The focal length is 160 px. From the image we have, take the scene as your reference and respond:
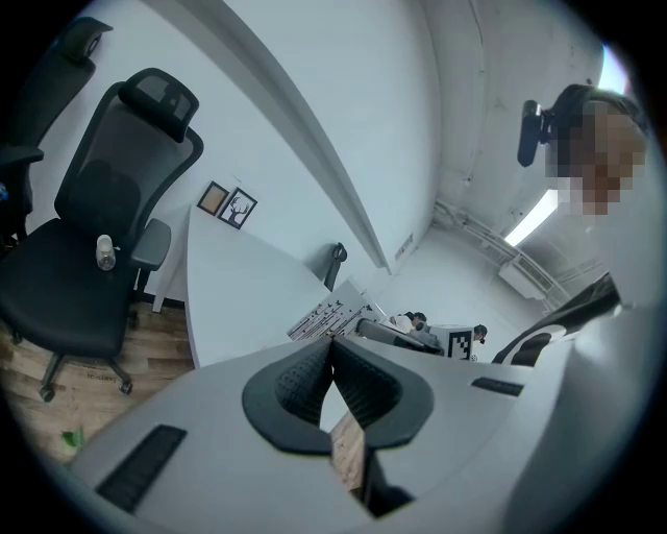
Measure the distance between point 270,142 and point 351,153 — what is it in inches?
19.45

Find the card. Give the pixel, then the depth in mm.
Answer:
[328,314], 239 mm

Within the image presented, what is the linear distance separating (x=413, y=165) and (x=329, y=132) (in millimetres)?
1171

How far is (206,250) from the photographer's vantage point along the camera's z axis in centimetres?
43.1

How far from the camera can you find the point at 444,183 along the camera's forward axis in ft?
6.683

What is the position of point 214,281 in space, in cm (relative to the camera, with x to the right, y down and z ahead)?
(-30.8, 4.5, 35.6)

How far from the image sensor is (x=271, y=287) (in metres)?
0.584

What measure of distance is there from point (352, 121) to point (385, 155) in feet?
1.489

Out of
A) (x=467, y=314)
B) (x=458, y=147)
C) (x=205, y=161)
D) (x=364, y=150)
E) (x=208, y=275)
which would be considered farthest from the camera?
(x=467, y=314)

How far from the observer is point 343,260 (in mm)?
1623

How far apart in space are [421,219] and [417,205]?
56.1 centimetres

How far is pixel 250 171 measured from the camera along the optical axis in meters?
0.709

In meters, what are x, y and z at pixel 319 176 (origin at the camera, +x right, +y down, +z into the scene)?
(-0.084, -0.600, 1.001)

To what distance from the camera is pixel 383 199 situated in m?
1.402

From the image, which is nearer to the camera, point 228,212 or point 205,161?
point 205,161

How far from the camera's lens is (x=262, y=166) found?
0.730 meters

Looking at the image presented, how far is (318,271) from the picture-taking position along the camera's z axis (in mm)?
1657

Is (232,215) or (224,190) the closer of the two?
(224,190)
